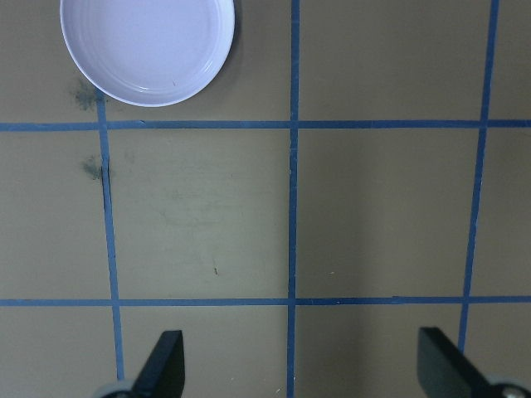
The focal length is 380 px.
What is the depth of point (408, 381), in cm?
55.4
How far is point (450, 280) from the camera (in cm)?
52.7
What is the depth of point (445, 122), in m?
0.488
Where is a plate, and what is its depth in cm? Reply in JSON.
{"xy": [150, 53], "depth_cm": 46.5}
